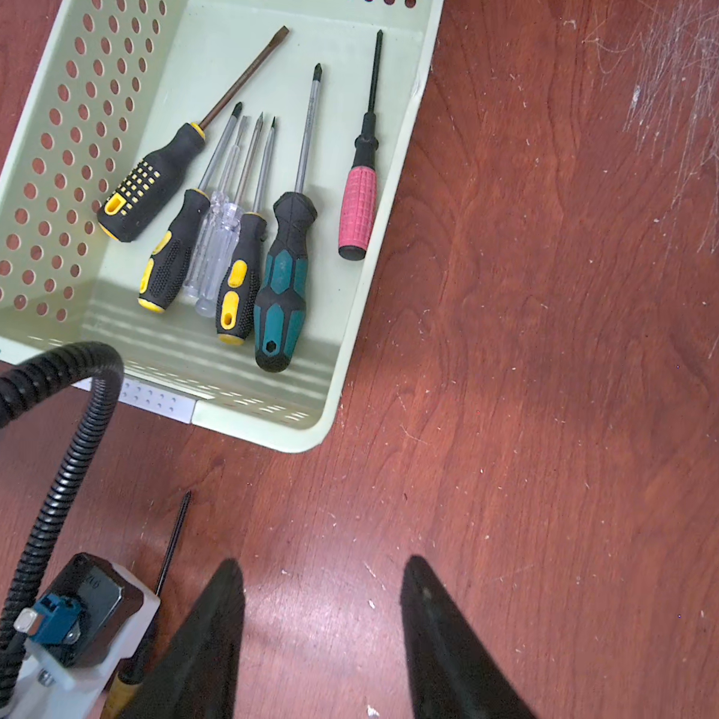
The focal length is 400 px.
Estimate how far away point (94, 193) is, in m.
0.280
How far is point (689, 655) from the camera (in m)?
0.227
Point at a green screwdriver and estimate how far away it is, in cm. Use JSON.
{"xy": [280, 308], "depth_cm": 24.9}
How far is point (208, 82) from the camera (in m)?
0.307
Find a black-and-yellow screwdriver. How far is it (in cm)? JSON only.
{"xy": [151, 183], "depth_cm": 27.9}
